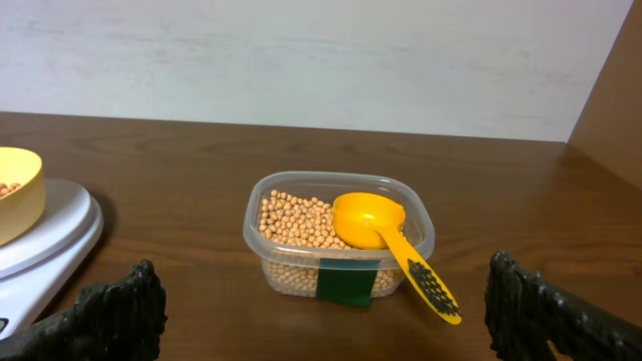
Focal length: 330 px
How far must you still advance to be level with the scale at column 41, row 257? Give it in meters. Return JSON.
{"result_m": 0.141}
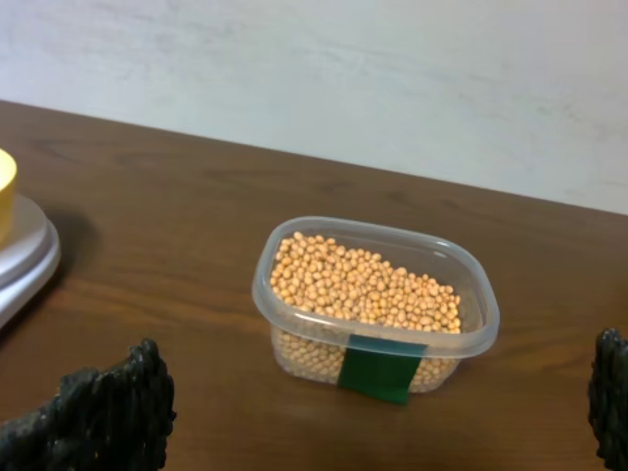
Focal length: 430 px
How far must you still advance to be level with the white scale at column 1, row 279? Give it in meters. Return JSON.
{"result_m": 0.155}
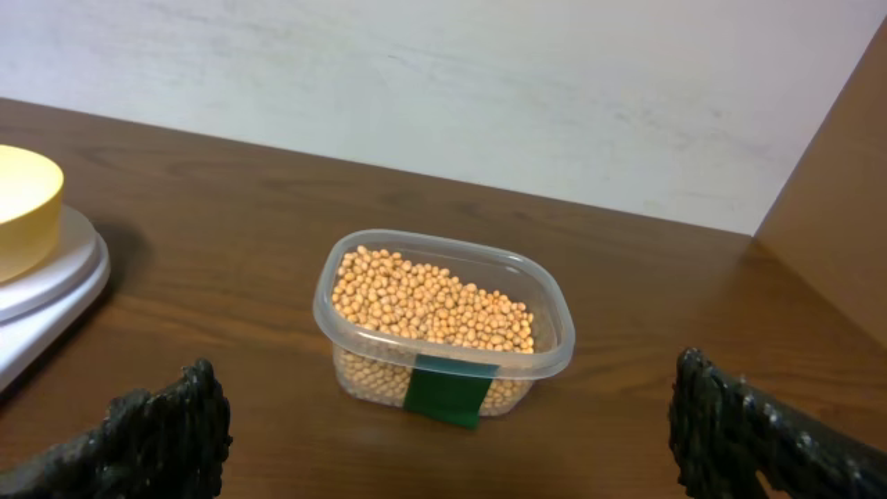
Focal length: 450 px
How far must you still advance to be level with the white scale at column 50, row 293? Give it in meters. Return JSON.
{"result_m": 0.157}
